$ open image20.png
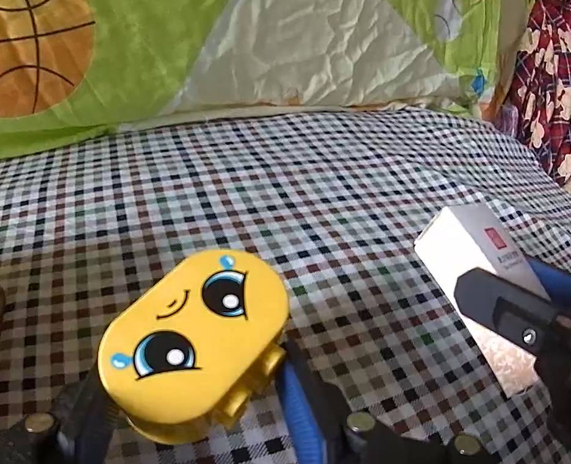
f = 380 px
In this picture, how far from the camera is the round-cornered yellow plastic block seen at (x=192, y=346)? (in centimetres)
9.4 cm
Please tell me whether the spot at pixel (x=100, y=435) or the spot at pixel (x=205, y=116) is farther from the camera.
the spot at pixel (x=205, y=116)
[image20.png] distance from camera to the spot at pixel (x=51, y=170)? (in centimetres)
25.0 cm
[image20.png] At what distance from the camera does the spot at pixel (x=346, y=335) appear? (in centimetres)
17.6 cm
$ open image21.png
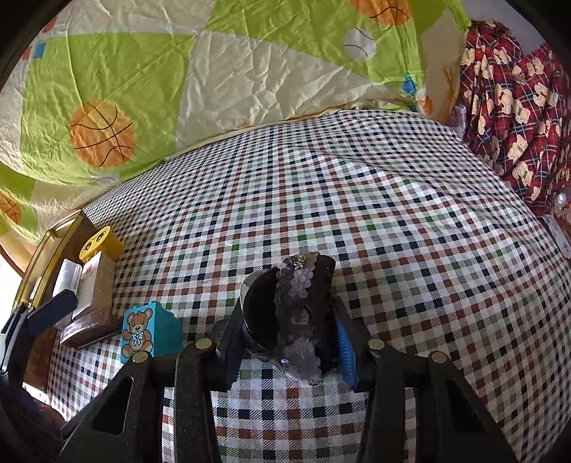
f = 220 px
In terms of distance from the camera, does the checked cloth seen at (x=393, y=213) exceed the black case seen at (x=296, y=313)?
yes
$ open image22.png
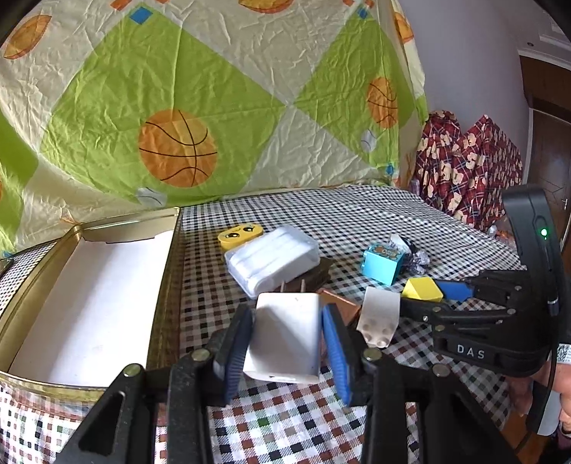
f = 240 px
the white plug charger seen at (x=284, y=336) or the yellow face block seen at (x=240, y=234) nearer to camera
the white plug charger
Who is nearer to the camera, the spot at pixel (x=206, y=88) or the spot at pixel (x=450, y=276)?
the spot at pixel (x=450, y=276)
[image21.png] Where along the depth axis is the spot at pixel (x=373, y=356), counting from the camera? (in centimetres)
6.9 cm
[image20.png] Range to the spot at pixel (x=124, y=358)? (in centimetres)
8.7 cm
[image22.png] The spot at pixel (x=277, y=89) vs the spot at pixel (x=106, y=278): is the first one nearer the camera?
no
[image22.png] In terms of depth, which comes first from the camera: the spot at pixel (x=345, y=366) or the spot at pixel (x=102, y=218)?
the spot at pixel (x=345, y=366)
